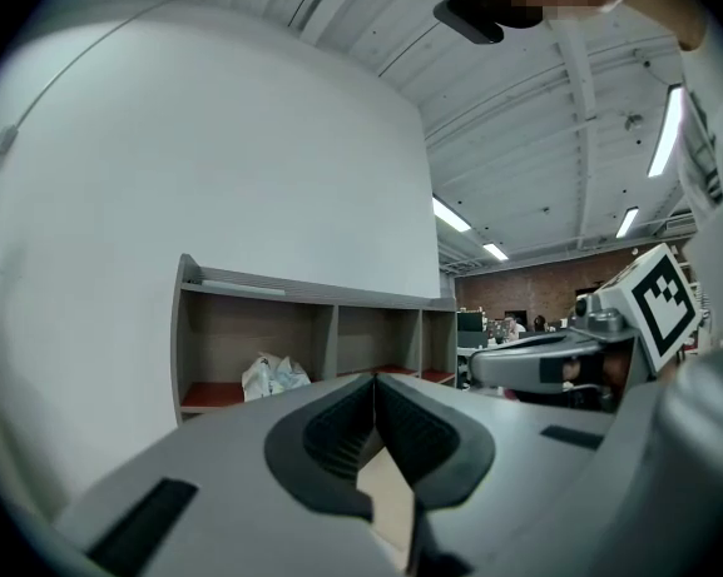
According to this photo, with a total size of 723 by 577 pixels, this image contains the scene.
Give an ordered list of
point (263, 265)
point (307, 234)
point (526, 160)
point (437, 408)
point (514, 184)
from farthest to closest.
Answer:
1. point (514, 184)
2. point (526, 160)
3. point (307, 234)
4. point (263, 265)
5. point (437, 408)

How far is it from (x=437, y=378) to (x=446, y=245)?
387.4cm

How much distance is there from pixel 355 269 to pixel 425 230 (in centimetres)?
50.2

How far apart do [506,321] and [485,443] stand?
3.105 metres

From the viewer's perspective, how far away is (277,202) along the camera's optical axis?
0.498 meters

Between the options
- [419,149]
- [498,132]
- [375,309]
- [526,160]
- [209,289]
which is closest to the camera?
[209,289]

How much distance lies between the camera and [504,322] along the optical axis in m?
2.317

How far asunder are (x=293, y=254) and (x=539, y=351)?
543 mm

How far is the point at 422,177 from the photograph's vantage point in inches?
38.53

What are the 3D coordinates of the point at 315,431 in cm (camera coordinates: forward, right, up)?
(6.1, -1.8, -5.3)

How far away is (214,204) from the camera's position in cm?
40.1

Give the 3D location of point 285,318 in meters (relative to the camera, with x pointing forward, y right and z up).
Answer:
(0.481, -0.201, -0.079)

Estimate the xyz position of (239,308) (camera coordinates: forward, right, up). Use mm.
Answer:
(420, -295, -50)

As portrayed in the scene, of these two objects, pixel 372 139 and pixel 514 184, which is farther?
pixel 514 184

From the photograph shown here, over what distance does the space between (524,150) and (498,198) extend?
36.98 inches

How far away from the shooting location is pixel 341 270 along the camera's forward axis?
59.8 cm

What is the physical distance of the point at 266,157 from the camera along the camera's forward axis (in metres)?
0.482

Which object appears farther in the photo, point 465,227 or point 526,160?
point 465,227

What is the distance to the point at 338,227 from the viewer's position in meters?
0.609

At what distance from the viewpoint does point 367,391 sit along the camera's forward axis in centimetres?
9.9

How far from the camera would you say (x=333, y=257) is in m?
0.588

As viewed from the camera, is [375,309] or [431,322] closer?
[375,309]

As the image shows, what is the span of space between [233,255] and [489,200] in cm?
313.7
